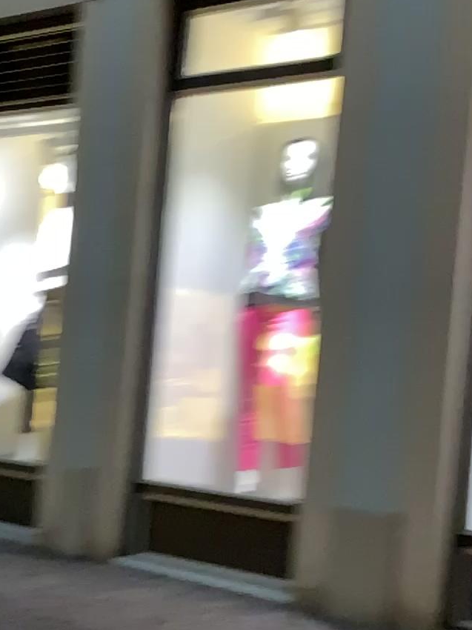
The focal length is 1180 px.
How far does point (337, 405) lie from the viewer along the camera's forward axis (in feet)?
15.3

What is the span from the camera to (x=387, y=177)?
4.65 m

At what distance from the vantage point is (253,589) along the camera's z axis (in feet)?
16.1

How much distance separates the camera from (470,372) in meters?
4.72

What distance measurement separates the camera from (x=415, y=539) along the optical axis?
443 centimetres

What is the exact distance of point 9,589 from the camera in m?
4.61

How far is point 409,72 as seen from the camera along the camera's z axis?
4629 mm

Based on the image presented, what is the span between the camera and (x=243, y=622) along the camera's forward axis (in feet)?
14.2
